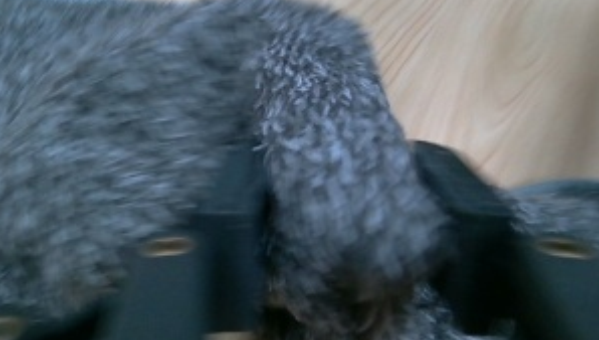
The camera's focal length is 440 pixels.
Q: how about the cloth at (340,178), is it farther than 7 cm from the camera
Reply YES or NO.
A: YES
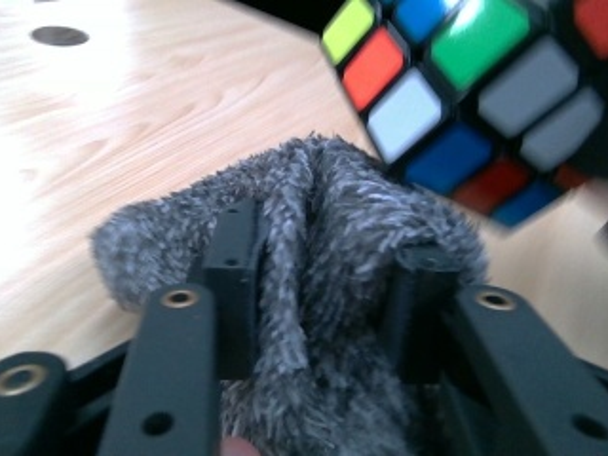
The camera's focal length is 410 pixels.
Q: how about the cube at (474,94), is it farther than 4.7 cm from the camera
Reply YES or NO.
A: YES
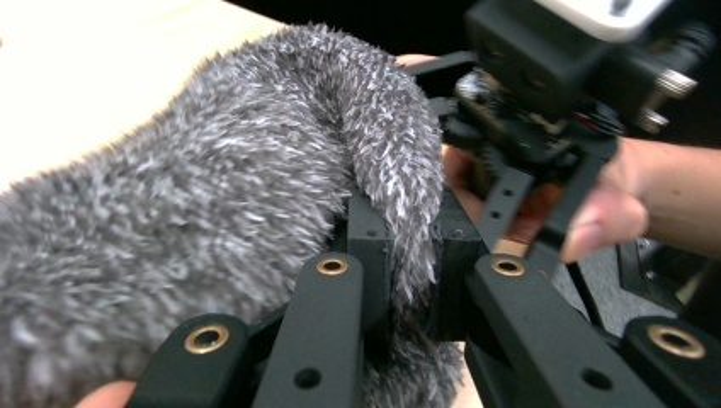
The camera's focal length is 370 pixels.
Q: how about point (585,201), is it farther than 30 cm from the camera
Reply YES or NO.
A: NO
